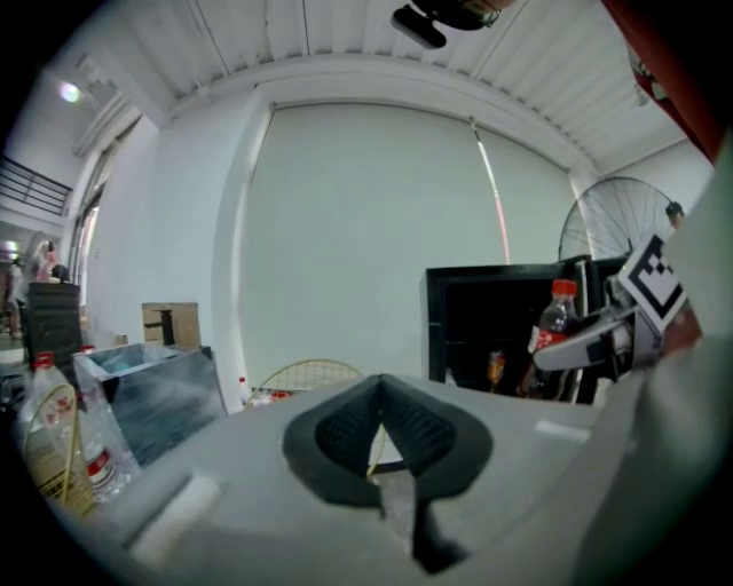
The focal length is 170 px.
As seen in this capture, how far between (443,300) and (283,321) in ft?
2.76

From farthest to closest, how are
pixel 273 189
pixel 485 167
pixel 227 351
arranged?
pixel 485 167 → pixel 273 189 → pixel 227 351

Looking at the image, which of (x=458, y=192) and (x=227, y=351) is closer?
(x=227, y=351)

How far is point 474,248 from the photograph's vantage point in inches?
37.80

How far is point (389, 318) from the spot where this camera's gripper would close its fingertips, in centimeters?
81.3

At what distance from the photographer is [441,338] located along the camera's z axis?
31.9cm

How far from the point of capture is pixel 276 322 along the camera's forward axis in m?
0.86

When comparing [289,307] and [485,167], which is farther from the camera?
[485,167]

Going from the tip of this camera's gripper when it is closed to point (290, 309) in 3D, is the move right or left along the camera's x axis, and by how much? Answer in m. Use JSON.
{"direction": "left", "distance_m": 0.452}

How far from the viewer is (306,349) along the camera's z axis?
0.87 meters

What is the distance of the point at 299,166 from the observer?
2.907 feet

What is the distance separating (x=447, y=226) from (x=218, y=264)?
1256 millimetres

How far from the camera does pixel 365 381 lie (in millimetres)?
101

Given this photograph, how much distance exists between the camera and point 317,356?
0.88 m

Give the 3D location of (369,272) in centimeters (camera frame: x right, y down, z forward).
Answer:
(-2.0, -9.7, 90.5)

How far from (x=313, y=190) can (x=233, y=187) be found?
0.46 metres

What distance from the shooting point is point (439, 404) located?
0.07 metres

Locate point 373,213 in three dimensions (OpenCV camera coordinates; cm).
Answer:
(0.4, -43.3, 91.2)

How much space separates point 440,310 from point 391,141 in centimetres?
120.8

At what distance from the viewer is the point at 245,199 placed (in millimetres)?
843

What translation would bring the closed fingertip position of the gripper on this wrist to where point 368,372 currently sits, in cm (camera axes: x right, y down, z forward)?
(-3.6, 39.8, 79.4)

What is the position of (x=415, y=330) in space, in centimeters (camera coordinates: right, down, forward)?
(23.1, 21.5, 92.5)

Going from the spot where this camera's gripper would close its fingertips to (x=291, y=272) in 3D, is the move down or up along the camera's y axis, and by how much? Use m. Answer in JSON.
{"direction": "up", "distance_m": 0.152}

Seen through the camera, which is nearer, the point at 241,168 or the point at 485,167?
the point at 241,168

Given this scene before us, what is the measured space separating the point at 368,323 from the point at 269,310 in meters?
0.55

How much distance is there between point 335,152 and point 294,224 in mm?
539

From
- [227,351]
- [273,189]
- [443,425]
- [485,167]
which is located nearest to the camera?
[443,425]
